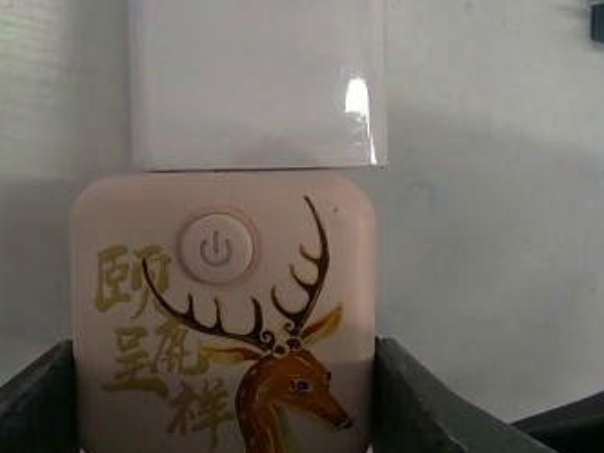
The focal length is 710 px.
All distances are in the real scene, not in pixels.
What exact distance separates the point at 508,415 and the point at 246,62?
0.621 ft

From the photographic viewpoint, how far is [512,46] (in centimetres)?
25.0

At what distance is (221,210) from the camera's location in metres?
0.13

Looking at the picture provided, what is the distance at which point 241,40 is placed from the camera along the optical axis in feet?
0.52

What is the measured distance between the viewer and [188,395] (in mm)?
127

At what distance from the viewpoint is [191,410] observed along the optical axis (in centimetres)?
12.7

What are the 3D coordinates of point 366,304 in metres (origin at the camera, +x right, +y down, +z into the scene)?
(0.012, 0.014, 0.130)

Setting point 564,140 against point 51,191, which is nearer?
point 51,191

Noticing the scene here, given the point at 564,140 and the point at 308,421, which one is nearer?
the point at 308,421

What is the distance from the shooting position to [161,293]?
12.8cm

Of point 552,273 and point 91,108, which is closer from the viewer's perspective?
point 91,108

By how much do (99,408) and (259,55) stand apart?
8.2cm

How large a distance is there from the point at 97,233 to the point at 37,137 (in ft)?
0.17

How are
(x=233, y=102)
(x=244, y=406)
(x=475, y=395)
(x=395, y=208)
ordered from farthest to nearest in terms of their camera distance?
(x=475, y=395)
(x=395, y=208)
(x=233, y=102)
(x=244, y=406)

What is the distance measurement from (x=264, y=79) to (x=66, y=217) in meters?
0.06

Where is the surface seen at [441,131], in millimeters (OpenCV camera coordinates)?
(46, -31, 238)

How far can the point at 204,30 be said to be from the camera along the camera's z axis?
0.16 m

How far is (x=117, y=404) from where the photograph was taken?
0.13 metres

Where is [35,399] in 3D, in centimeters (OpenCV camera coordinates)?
(-4.3, 2.8, 11.1)

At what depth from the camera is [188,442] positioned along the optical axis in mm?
127

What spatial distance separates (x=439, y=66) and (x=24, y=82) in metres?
0.13

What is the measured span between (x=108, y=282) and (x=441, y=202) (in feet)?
0.47

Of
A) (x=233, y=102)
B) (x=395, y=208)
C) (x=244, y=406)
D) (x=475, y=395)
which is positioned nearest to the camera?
(x=244, y=406)
